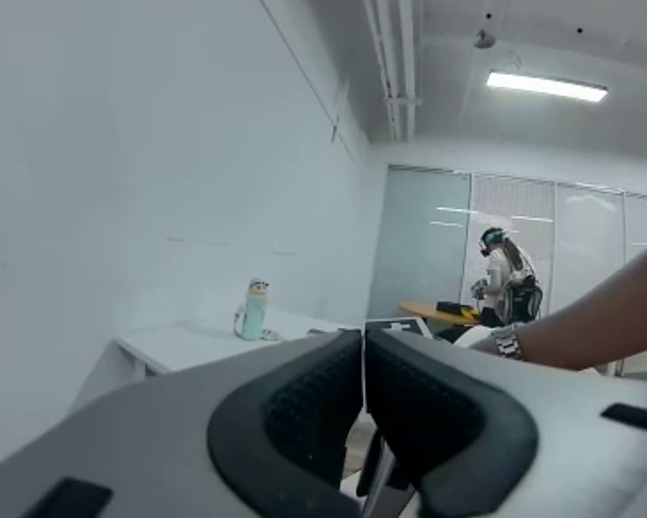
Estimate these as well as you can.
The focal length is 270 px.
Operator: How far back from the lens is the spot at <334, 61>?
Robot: roughly 5.8 ft
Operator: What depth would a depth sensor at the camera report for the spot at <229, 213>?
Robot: roughly 3.7 ft
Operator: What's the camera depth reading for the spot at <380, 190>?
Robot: roughly 10.6 ft
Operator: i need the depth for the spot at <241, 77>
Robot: roughly 3.1 ft
